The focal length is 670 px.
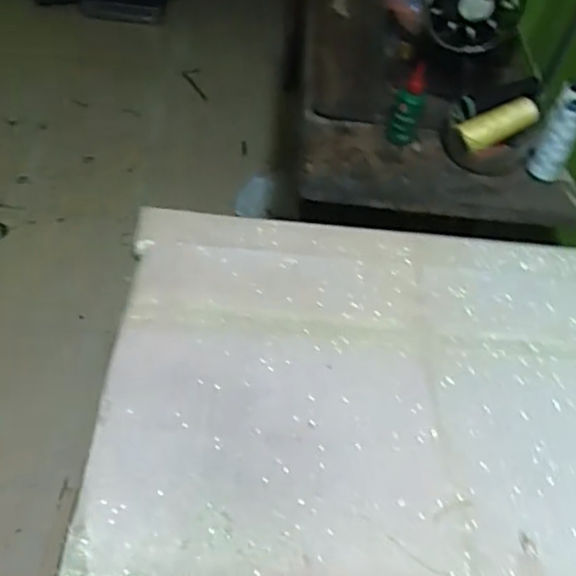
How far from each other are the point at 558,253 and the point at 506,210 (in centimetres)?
10.6

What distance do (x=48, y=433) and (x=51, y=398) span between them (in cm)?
9.1

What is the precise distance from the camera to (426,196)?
2.943 feet

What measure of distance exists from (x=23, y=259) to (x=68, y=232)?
138 mm

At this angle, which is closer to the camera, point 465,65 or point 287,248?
point 287,248

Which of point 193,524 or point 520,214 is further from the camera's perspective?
point 520,214

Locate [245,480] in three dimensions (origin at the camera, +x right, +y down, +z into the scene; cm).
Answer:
(-3.7, 16.9, 58.6)

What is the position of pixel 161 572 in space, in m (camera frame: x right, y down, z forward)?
(-0.099, 0.223, 0.524)

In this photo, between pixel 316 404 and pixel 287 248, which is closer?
pixel 316 404

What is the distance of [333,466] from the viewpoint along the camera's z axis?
0.605 m

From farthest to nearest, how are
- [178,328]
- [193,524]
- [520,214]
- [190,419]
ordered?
[520,214], [178,328], [190,419], [193,524]

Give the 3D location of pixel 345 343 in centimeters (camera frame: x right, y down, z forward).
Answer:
(6.0, 5.8, 70.2)

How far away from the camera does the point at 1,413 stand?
1413 millimetres

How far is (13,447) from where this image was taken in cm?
136.4

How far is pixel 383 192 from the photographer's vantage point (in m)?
0.895

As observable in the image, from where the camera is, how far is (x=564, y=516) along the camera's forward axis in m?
0.593

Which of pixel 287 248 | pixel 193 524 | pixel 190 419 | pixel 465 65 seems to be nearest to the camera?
pixel 193 524

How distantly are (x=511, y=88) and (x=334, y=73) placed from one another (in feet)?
0.796

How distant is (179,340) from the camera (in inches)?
26.57

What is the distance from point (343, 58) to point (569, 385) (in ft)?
1.748

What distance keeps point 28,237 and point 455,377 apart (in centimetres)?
139.6

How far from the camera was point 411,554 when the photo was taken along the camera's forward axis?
558 millimetres

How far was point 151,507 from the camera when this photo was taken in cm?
55.5
